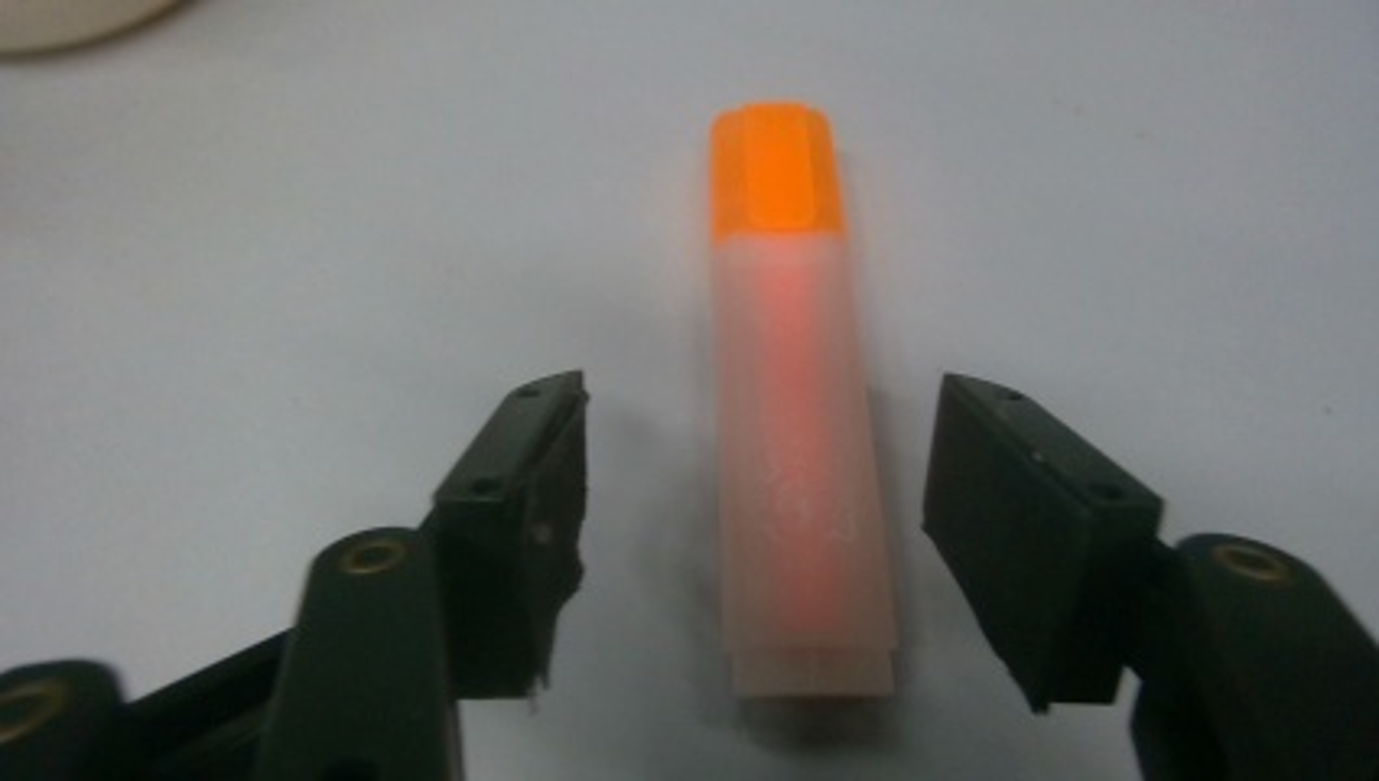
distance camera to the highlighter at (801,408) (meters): 0.12
